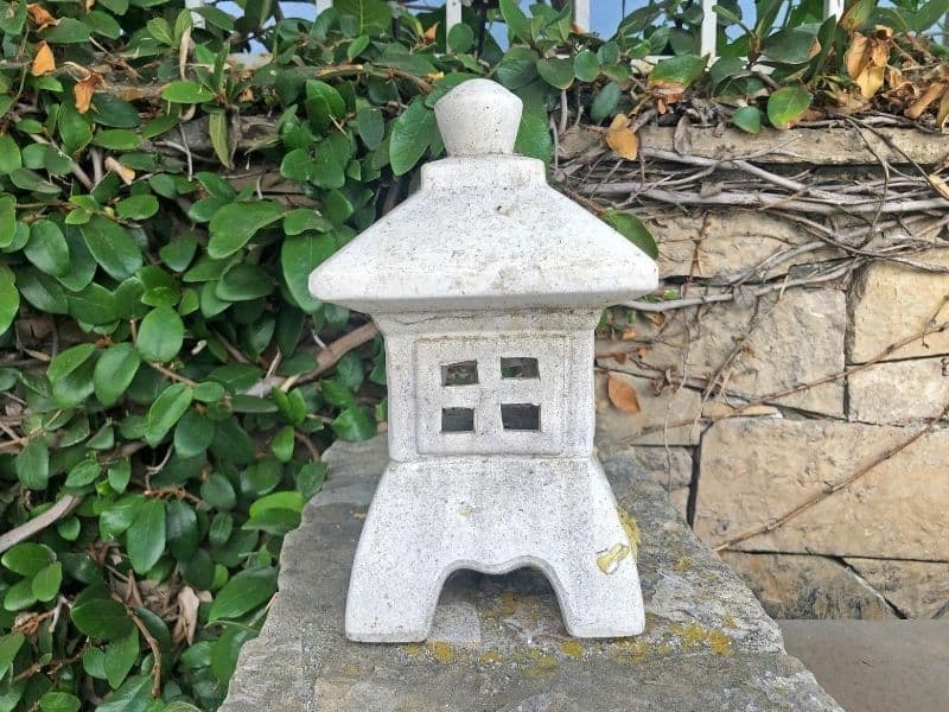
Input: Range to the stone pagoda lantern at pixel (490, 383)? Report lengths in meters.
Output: Roughly 0.679 m.
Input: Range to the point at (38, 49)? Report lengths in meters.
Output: Roughly 0.993 m.
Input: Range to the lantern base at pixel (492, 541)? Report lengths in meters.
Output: Roughly 0.685 m.
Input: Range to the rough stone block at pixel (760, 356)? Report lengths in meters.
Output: Roughly 1.117 m.
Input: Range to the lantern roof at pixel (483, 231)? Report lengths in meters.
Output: Roughly 0.612 m.
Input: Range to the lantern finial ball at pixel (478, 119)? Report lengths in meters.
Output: Roughly 0.660 m.
